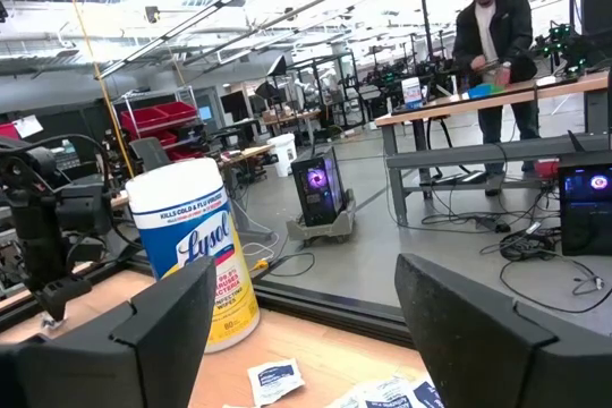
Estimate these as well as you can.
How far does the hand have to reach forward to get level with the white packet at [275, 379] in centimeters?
approximately 18.7 cm

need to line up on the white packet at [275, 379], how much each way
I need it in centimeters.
0.3 cm to the left and 23.6 cm down

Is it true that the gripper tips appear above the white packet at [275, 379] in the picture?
yes

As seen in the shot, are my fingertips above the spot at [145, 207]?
no

